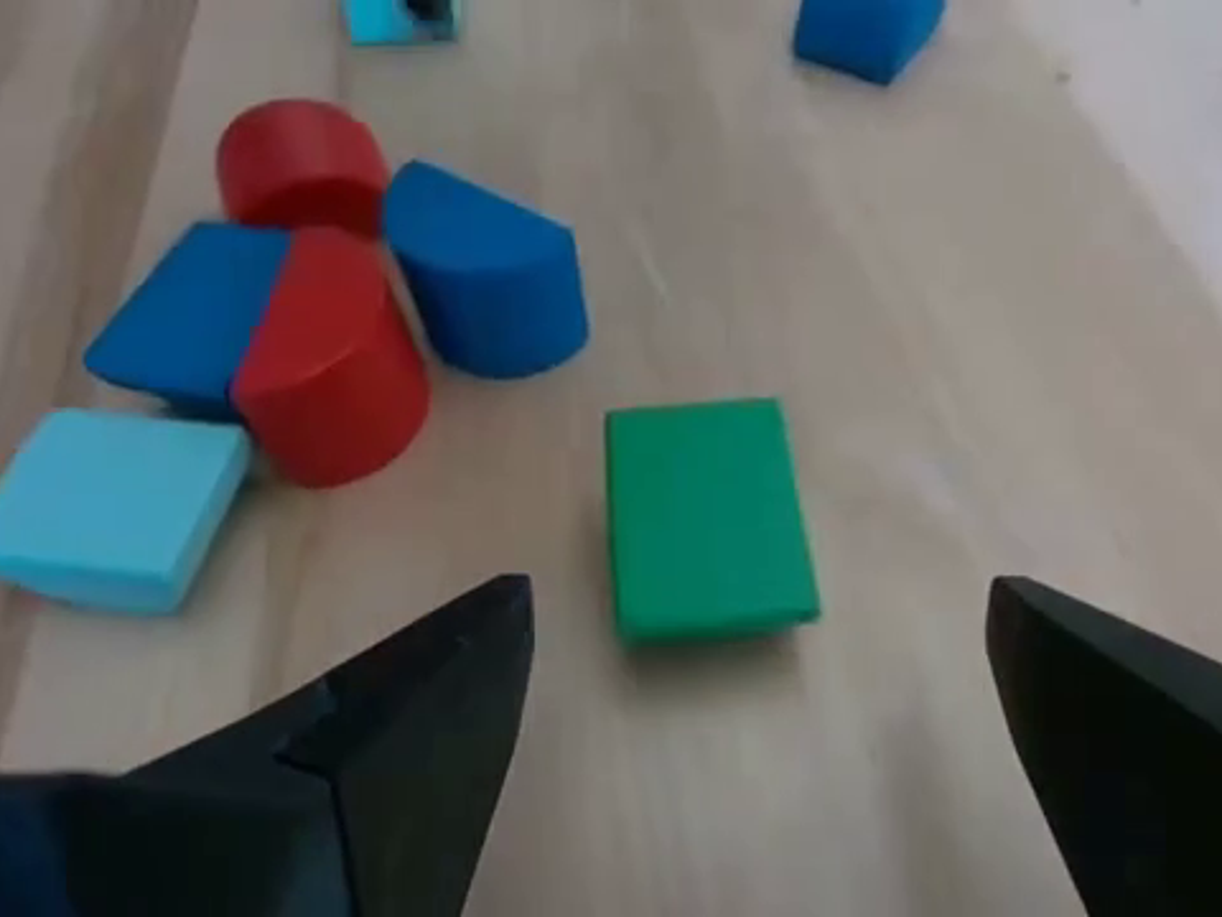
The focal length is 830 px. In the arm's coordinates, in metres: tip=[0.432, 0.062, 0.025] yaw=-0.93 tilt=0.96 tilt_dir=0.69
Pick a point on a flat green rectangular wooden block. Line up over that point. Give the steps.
Flat green rectangular wooden block: pixel (709, 518)
Going straight down, the gripper lands at: (757, 631)
Offset right in the picture: about -0.007 m
Offset up in the picture: about 0.018 m
Picture right, in the arm's axes = (cos(yaw), sin(yaw)) = (cos(-0.93), sin(-0.93)) = (0.598, -0.802)
Picture up, in the arm's axes = (-sin(yaw), cos(yaw)) = (0.802, 0.598)
Move = offset right * picture right + offset up * picture up = -0.007 * (0.598, -0.802) + 0.018 * (0.802, 0.598) = (0.010, 0.016) m
New position = tip + move = (0.432, 0.062) + (0.010, 0.016) = (0.442, 0.078) m
Length of the move = sqrt(0.010^2 + 0.016^2) = 0.019 m
Already lined up (within 0.02 m)? 0.019 < 0.02, so yes
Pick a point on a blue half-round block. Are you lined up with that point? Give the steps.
Blue half-round block: pixel (487, 268)
Going straight down, the gripper lands at: (757, 631)
Offset right in the picture: about -0.043 m
Offset up in the picture: about 0.061 m
Picture right, in the arm's axes = (cos(yaw), sin(yaw)) = (cos(-0.93), sin(-0.93)) = (0.598, -0.802)
Picture up, in the arm's axes = (-sin(yaw), cos(yaw)) = (0.802, 0.598)
Move = offset right * picture right + offset up * picture up = -0.043 * (0.598, -0.802) + 0.061 * (0.802, 0.598) = (0.023, 0.071) m
New position = tip + move = (0.432, 0.062) + (0.023, 0.071) = (0.455, 0.133) m
Length of the move = sqrt(0.023^2 + 0.071^2) = 0.075 m
Lined up (within 0.02 m)? 0.075 >= 0.02, so no
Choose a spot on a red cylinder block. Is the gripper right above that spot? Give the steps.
Red cylinder block: pixel (332, 357)
Going straight down, the gripper lands at: (757, 631)
Offset right in the picture: about -0.067 m
Offset up in the picture: about 0.042 m
Picture right, in the arm's axes = (cos(yaw), sin(yaw)) = (cos(-0.93), sin(-0.93)) = (0.598, -0.802)
Picture up, in the arm's axes = (-sin(yaw), cos(yaw)) = (0.802, 0.598)
Move = offset right * picture right + offset up * picture up = -0.067 * (0.598, -0.802) + 0.042 * (0.802, 0.598) = (-0.006, 0.079) m
New position = tip + move = (0.432, 0.062) + (-0.006, 0.079) = (0.426, 0.141) m
Length of the move = sqrt((-0.006)^2 + 0.079^2) = 0.079 m
Lined up (within 0.02 m)? 0.079 >= 0.02, so no
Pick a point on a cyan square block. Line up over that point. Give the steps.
Cyan square block: pixel (110, 510)
Going straight down, the gripper lands at: (757, 631)
Offset right in the picture: about -0.102 m
Offset up in the picture: about 0.021 m
Picture right, in the arm's axes = (cos(yaw), sin(yaw)) = (cos(-0.93), sin(-0.93)) = (0.598, -0.802)
Picture up, in the arm's axes = (-sin(yaw), cos(yaw)) = (0.802, 0.598)
Move = offset right * picture right + offset up * picture up = -0.102 * (0.598, -0.802) + 0.021 * (0.802, 0.598) = (-0.044, 0.094) m
New position = tip + move = (0.432, 0.062) + (-0.044, 0.094) = (0.388, 0.156) m
Length of the move = sqrt((-0.044)^2 + 0.094^2) = 0.104 m
Already lined up (within 0.02 m)? 0.104 >= 0.02, so no
